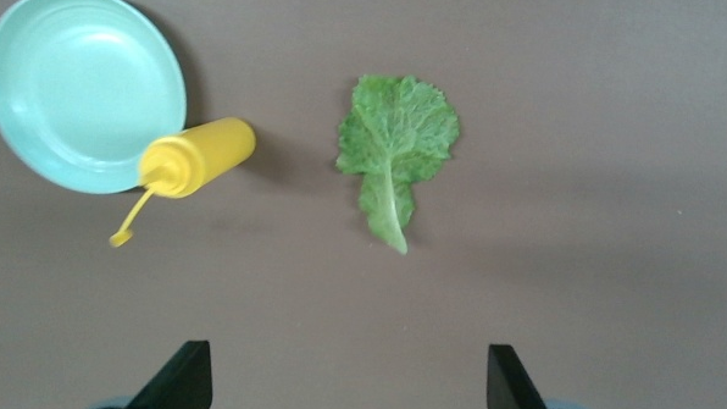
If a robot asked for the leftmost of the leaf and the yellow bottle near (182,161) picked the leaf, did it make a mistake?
yes
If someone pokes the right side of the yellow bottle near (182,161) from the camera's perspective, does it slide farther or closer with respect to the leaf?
farther
